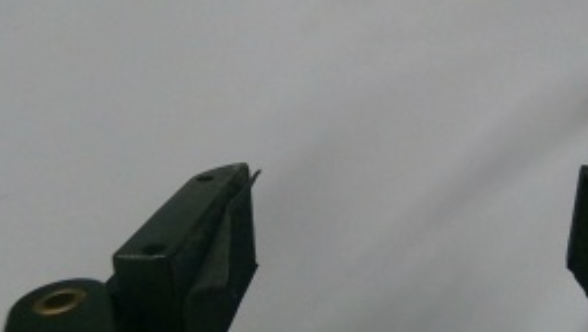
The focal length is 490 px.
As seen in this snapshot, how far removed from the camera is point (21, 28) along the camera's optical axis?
0.242 meters

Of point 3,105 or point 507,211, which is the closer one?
point 507,211

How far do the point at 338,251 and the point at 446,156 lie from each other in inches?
2.23

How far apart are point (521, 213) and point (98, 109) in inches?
6.90

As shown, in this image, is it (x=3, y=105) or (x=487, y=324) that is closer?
(x=487, y=324)

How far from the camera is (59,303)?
0.236 ft

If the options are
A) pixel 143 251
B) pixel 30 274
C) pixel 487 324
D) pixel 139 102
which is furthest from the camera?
pixel 139 102

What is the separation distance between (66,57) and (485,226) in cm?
19.1

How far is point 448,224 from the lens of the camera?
0.175m

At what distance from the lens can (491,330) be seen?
0.517 feet

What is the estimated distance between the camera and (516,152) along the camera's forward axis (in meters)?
0.184

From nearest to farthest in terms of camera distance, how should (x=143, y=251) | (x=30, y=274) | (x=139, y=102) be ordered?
(x=143, y=251) → (x=30, y=274) → (x=139, y=102)

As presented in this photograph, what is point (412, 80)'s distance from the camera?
20.4 cm

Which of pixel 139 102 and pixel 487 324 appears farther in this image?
pixel 139 102

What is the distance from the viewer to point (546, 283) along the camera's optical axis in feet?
0.530

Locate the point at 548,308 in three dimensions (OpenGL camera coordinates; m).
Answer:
(0.088, -0.049, -0.158)

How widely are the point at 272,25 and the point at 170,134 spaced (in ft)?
0.218

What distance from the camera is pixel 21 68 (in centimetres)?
23.2

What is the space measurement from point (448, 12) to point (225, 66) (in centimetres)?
10.3

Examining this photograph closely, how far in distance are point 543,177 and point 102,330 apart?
0.166m

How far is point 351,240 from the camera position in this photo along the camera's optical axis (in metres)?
0.178

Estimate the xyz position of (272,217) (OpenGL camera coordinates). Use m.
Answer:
(-0.007, -0.019, -0.186)

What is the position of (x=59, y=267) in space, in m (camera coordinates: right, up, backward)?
(-0.083, -0.037, -0.189)
